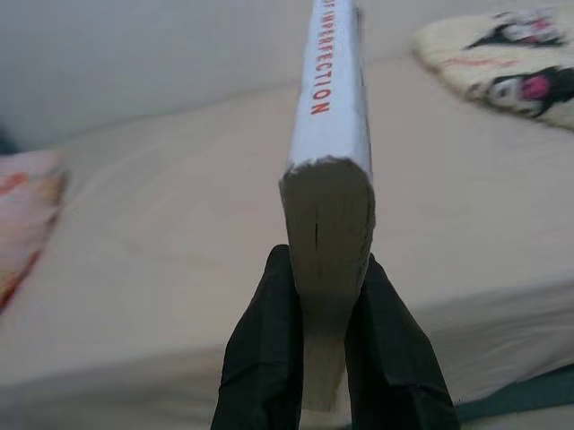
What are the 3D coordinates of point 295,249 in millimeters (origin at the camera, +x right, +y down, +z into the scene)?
(1, 6, 66)

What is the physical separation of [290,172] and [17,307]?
0.718 m

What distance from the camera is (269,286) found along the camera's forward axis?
76mm

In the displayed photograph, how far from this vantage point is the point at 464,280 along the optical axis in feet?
1.511

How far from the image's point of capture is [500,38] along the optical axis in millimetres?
904

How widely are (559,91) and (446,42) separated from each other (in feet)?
1.341

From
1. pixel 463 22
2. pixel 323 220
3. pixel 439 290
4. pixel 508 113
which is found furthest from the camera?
pixel 463 22

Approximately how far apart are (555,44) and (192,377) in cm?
102.2

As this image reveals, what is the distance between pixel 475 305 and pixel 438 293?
0.148 feet

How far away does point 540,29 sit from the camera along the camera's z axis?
0.890 metres

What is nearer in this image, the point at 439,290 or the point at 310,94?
the point at 310,94

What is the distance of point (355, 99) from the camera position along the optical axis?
74 millimetres

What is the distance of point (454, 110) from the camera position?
78.2 cm

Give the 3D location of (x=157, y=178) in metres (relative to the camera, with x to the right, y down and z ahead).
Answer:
(-0.295, -0.078, 0.825)

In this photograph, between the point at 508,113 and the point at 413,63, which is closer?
the point at 508,113

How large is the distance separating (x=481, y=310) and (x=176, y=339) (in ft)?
1.279

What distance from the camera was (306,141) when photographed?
64 mm

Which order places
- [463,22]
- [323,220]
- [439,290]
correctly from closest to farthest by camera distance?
[323,220], [439,290], [463,22]

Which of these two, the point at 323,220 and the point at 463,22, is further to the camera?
the point at 463,22

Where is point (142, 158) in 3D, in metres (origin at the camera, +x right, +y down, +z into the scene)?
(-0.362, -0.136, 0.905)

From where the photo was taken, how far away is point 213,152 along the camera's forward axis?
0.853 meters

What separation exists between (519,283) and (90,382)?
57.3cm

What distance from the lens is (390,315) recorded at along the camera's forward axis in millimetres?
69
